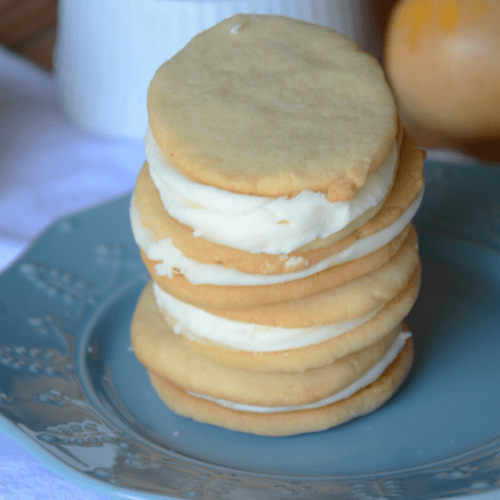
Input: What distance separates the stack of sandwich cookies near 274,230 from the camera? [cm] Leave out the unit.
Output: 24.7
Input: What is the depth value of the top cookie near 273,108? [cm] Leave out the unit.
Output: 26.4
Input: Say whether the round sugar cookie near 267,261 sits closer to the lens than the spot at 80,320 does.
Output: Yes.
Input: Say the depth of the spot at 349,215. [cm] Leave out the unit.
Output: 25.0
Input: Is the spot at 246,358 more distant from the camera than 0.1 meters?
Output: Yes.
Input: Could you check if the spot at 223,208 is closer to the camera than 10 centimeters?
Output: No.
